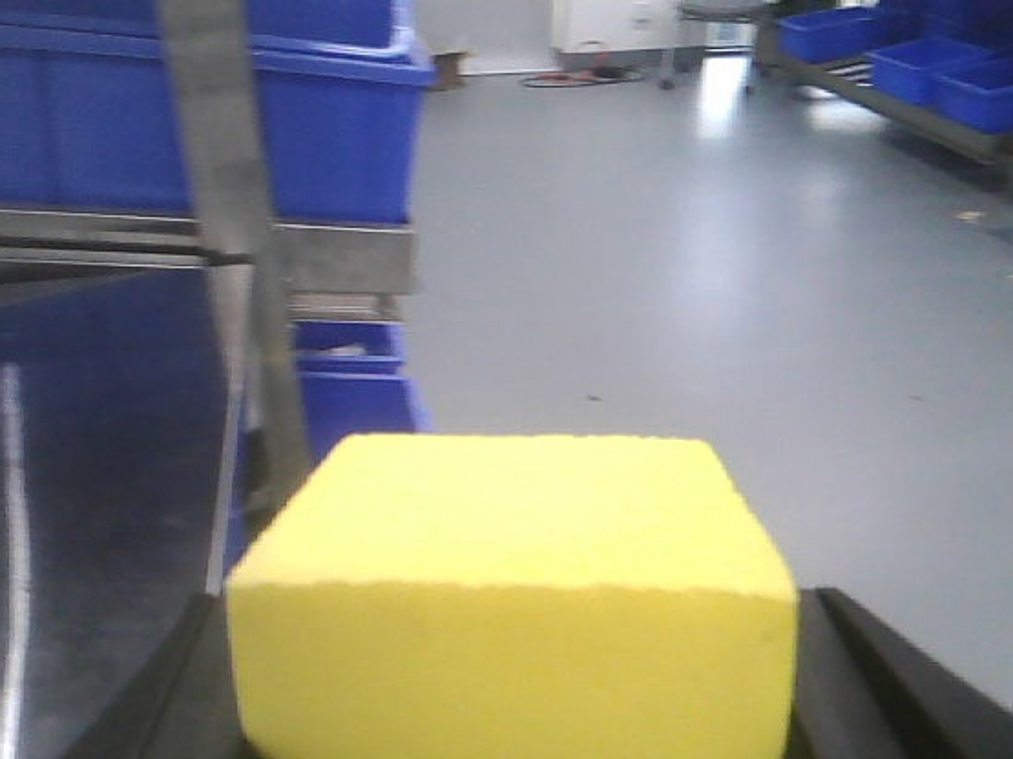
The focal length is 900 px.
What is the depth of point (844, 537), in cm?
154.2
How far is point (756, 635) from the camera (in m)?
0.08
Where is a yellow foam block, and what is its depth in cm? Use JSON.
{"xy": [511, 630], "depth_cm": 8.0}
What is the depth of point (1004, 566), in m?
1.47
